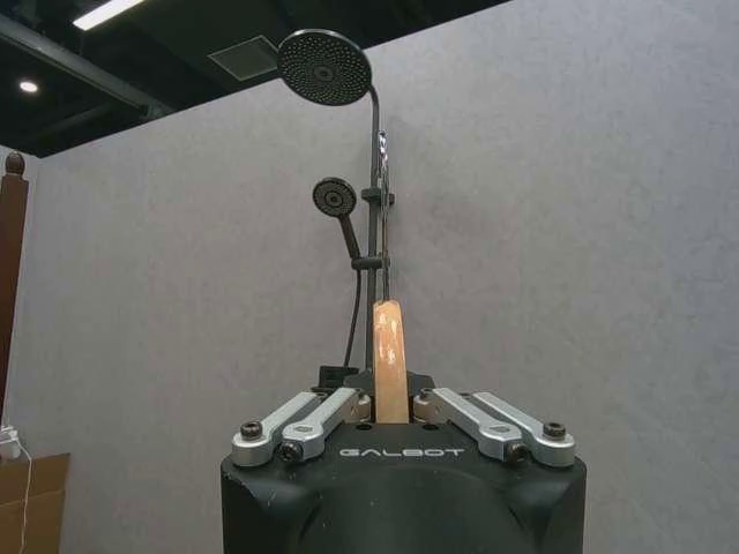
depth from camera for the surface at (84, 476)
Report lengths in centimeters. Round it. Somewhere near 179 centimeters.
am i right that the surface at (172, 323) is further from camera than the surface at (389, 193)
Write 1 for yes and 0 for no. 1
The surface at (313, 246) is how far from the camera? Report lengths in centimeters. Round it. About 141 centimeters.
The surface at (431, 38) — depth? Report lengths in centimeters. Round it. The camera is 128 centimeters from the surface at (431, 38).
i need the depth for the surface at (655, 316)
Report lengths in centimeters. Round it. 95 centimeters, roughly.
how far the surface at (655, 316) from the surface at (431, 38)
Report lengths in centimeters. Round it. Looks like 94 centimeters.
